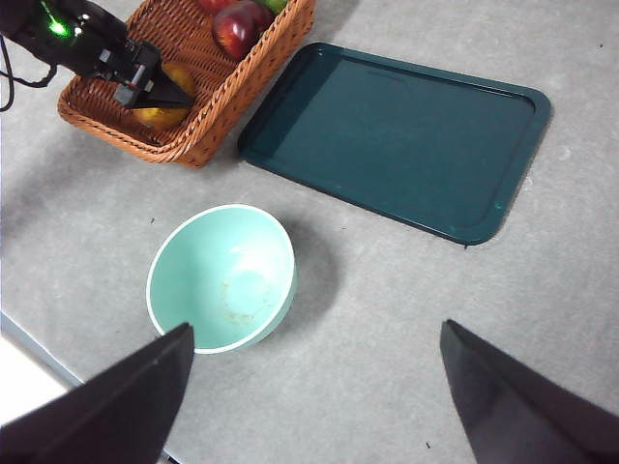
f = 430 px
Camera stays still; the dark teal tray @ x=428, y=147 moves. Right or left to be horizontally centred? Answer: left
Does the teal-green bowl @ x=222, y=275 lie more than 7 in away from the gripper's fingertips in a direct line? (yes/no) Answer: yes
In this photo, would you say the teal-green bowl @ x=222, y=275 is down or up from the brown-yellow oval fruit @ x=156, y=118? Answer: down
